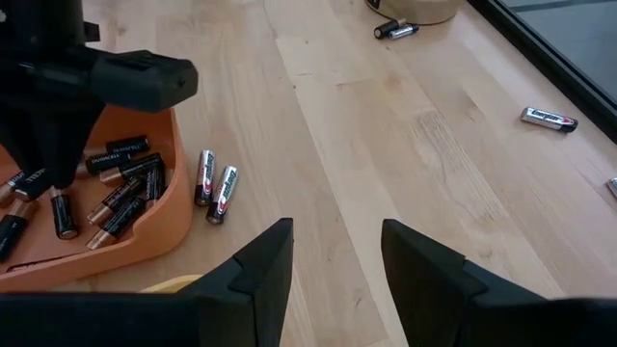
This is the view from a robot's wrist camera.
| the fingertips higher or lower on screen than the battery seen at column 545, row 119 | lower |
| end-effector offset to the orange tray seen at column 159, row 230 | 10.8 centimeters left, 4.8 centimeters down, 7.7 centimeters forward |
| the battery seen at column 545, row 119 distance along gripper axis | 22.6 centimeters |
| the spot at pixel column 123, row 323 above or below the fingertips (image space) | below |
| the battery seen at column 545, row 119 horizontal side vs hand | right |
